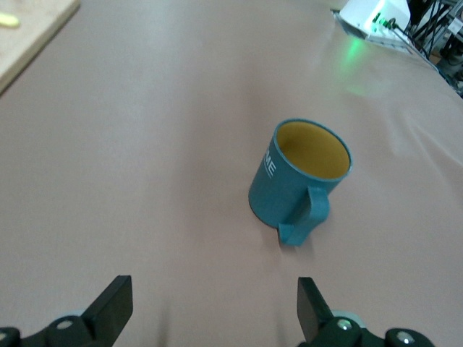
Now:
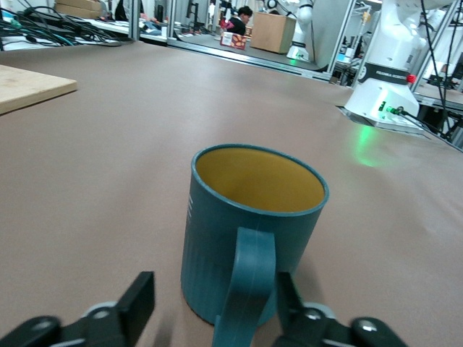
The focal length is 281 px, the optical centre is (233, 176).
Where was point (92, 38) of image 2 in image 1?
out of view
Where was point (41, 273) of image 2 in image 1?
[168, 205]
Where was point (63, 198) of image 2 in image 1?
[147, 146]
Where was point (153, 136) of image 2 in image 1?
[181, 71]
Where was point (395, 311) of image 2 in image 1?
[369, 212]
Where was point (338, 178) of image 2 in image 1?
[336, 109]
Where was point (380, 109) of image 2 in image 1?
[373, 21]
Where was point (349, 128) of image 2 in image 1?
[342, 44]
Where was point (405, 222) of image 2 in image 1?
[381, 148]
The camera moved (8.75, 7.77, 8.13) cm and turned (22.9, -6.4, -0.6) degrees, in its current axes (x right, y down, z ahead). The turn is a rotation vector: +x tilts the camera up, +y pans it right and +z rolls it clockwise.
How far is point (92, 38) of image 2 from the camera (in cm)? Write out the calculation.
Match in image 1: out of view, so can't triangulate
Depth ~ 114.0 cm
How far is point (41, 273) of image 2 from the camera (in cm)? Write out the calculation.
Match in image 1: (168, 205)
Lens distortion: small
Corrected for the turn = (168, 205) rotated by (-22.9, 6.4, 0.6) degrees = (193, 328)
Shift in x = 193 - 41 = 152 px
Pixels from centre = 193 - 233 = -40 px
Depth = (focal length * move right - pixels from centre * move ahead) / shift = (281 * 8.75 - (-40) * 8.13) / 152 = (2458.75 - (-325.2)) / 152 = 2783.95 / 152 = 18.3 cm
